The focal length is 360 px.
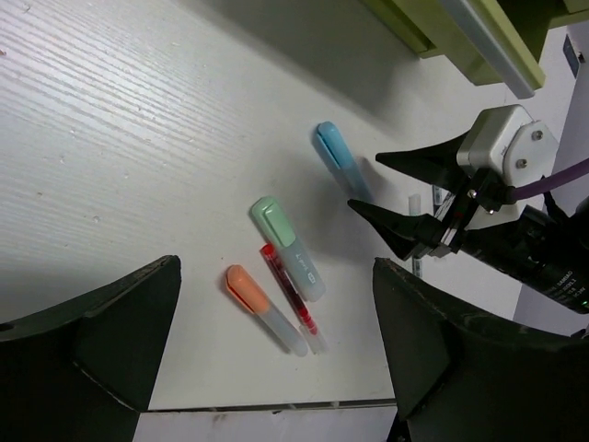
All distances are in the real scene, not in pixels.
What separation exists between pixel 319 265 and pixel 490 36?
23.4 cm

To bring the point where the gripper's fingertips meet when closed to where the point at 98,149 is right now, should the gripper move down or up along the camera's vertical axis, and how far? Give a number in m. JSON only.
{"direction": "up", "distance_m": 0.065}

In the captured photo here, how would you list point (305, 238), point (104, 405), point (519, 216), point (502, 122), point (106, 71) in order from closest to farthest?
point (104, 405) → point (502, 122) → point (106, 71) → point (519, 216) → point (305, 238)

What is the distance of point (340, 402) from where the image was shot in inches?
16.59

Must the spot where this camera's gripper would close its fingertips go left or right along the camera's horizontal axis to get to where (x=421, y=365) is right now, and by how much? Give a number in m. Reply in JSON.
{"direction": "right", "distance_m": 0.041}

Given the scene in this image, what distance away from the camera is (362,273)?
408mm

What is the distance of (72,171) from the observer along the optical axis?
0.737 feet

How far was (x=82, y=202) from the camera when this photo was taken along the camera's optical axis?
230mm

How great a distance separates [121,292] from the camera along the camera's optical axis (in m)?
0.10

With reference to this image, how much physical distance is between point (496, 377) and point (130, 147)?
0.24 metres

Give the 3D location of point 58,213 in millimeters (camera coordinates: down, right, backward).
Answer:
(-7, -143, -223)

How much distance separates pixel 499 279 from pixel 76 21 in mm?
695

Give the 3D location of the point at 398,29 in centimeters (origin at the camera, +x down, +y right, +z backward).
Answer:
(-20.3, 11.5, -37.4)

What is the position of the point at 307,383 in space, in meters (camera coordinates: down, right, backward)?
(0.169, 0.022, -0.382)

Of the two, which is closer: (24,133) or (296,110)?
(24,133)

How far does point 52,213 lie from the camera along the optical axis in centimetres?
22.2

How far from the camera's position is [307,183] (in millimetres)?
341

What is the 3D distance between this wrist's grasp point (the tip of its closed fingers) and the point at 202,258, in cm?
15.2

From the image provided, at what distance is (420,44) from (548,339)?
400 millimetres

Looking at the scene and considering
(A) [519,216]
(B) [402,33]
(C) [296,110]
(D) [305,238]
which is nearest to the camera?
(A) [519,216]

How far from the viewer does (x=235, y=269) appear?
296 mm

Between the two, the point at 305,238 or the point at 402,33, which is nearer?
the point at 305,238

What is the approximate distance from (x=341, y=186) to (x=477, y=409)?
1.017ft

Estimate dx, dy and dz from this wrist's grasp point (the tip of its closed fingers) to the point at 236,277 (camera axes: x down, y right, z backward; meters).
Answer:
(0.026, -0.035, -0.140)

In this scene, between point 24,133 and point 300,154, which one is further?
point 300,154

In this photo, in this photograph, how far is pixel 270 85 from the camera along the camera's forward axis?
0.987 ft

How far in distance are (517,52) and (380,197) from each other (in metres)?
0.19
